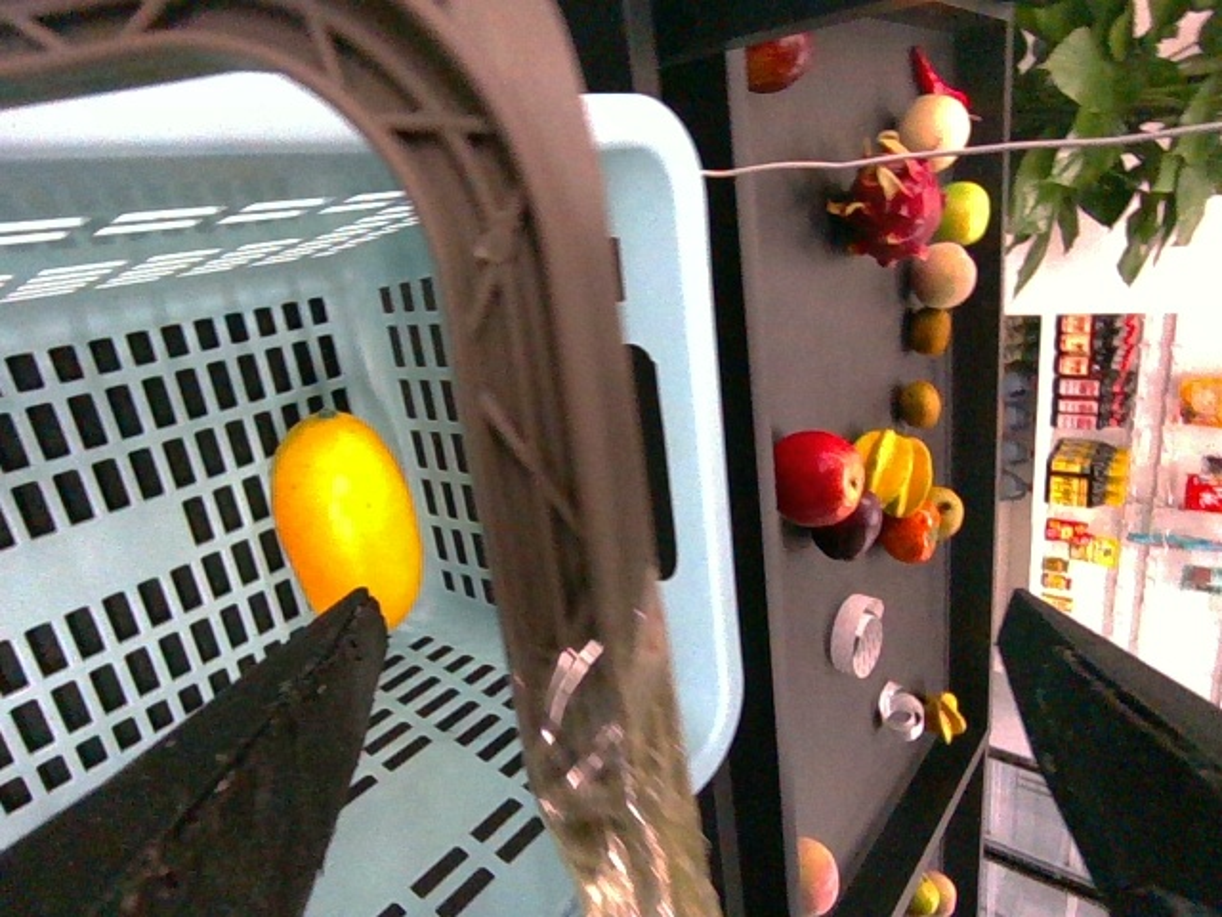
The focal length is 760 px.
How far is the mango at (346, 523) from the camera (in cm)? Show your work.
Real size ≈ 6.0 cm
Edges: (279, 541), (414, 507)
Apparent size = √((414 − 279)² + (541 − 507)²) = 139 px
Distance from the camera = focal length × real size ÷ apparent size = 760 × 6.0 ÷ 139 = 32.8 cm
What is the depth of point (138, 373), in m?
0.318
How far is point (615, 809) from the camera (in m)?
0.087
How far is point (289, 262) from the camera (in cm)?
35.2
